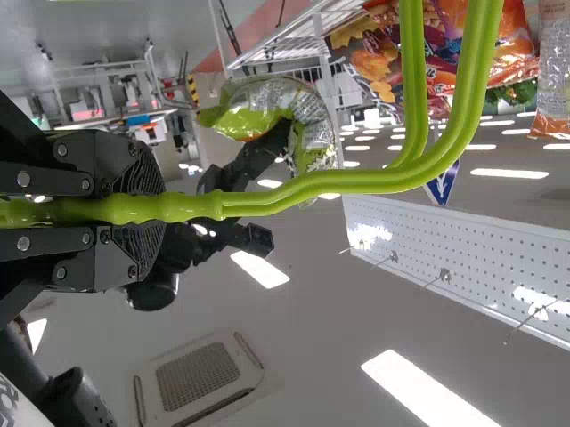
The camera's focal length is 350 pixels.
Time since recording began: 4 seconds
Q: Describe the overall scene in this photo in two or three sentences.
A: The view looks up toward a grey ceiling with bright rectangular lights in what looks like a store. Black gripper parts are at the left, with bright green tubing or handles running across the view. Colourful packages, a wire rack and a white panel with hooks are also visible.
Q: Which object lies further away from the lens, the spot at pixel 317,187 or the spot at pixel 375,34?
A: It would be the spot at pixel 375,34.
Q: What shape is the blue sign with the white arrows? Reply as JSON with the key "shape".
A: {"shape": "triangle"}
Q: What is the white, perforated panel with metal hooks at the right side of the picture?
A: A pegboard
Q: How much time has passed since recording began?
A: 4 seconds
